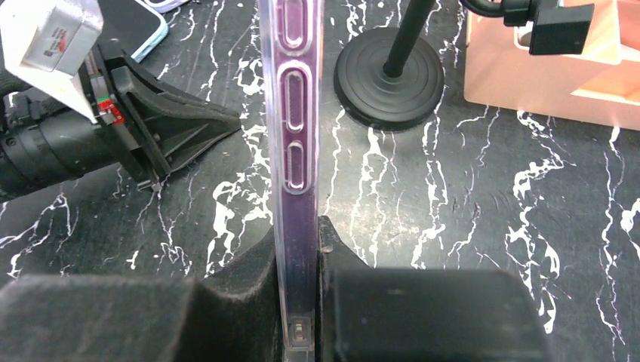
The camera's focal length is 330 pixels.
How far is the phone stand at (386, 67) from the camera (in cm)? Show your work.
True span ≈ 11.0 cm
Opposite edges: (334, 75), (439, 60)
Span in the image = √((439 − 334)² + (75 − 60)²) = 106 px
Depth = focal length × true span / span in the image = 330 × 11.0 / 106 = 34.2 cm
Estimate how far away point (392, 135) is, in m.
0.328
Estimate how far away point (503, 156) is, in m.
0.327
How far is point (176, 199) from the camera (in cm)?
30.3
